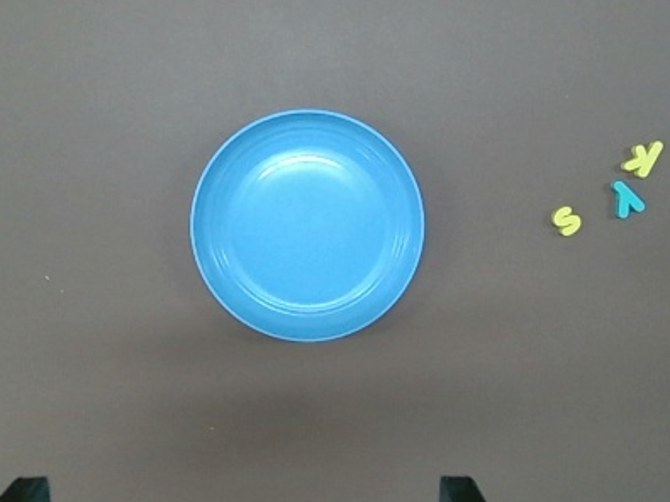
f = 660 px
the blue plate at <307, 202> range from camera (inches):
22
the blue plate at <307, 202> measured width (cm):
20
